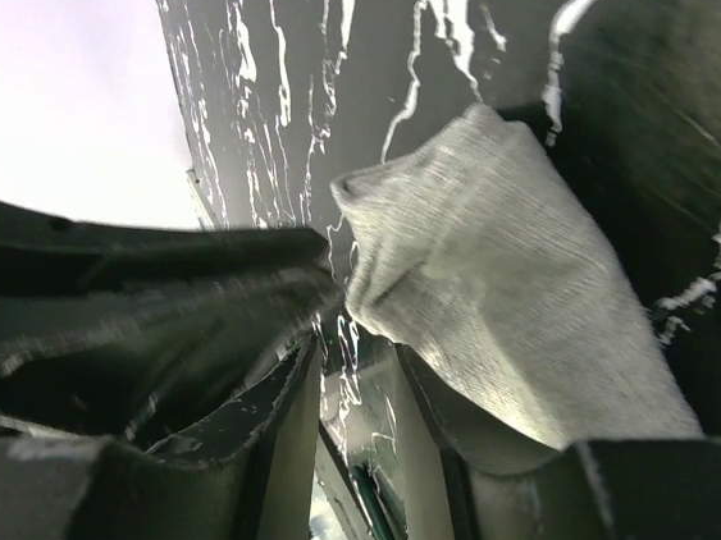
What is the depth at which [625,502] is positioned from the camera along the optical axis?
0.03 meters

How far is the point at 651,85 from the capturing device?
0.09 m

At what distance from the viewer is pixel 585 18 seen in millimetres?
95

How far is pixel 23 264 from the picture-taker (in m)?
0.15

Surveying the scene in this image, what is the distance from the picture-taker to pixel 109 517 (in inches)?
1.27

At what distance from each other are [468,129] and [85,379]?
0.13 meters

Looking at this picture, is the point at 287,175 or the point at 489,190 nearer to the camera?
the point at 489,190

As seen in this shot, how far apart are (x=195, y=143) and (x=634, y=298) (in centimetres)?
51.8

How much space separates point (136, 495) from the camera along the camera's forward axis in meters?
0.04

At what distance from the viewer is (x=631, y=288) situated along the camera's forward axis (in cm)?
10.6

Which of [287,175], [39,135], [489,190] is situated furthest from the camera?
[39,135]

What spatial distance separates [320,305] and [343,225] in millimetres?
94

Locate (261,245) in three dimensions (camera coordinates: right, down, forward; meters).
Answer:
(-0.032, -0.008, 0.161)

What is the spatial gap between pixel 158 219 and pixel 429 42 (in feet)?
2.20

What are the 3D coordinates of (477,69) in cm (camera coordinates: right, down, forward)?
(2.9, -5.0, 12.6)

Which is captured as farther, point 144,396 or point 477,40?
point 144,396

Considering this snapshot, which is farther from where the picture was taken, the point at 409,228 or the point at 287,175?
the point at 287,175

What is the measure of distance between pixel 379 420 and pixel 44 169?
52.4cm

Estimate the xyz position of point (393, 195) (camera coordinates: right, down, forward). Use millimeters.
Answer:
(7, -17, 112)

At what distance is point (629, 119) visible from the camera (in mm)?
94

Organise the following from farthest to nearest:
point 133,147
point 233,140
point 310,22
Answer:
1. point 133,147
2. point 233,140
3. point 310,22

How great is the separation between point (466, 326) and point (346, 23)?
4.59 inches

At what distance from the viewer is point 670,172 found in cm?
9.1
